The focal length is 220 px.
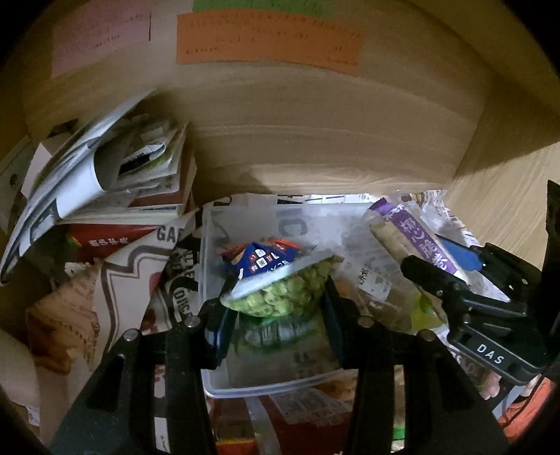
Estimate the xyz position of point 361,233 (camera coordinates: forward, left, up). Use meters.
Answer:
(0.304, -0.122, -0.012)

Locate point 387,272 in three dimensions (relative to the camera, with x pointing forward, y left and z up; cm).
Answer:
(24.8, -13.8, -6.0)

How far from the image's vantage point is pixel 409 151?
0.980 feet

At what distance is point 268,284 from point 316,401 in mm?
81

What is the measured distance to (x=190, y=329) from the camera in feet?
0.235

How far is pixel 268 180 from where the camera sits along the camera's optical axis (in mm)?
296

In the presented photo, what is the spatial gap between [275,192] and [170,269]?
181 mm

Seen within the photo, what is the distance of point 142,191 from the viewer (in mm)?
149

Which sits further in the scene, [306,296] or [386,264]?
[386,264]

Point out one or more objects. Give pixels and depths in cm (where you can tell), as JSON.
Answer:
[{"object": "clear plastic bin", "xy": [265, 387]}, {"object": "green pea snack bag", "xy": [287, 298], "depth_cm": 10.1}]

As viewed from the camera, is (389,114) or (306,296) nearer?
(306,296)

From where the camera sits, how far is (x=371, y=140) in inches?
10.82

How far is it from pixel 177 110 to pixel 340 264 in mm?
243

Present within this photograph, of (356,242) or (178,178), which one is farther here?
(356,242)

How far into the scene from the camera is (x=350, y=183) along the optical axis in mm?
329

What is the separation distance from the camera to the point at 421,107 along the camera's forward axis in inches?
9.30

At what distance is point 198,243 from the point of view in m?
0.215

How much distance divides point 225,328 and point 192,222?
126mm
